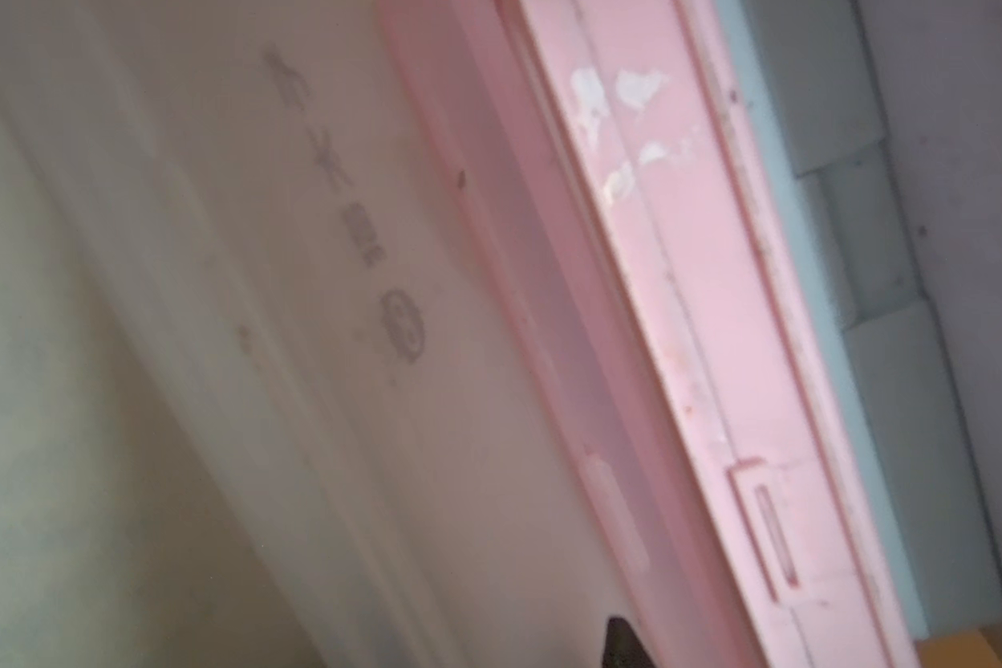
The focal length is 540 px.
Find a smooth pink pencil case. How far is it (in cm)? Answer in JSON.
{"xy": [561, 57], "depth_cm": 8.0}
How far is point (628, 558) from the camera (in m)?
0.111
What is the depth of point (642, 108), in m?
0.080
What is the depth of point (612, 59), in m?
0.079
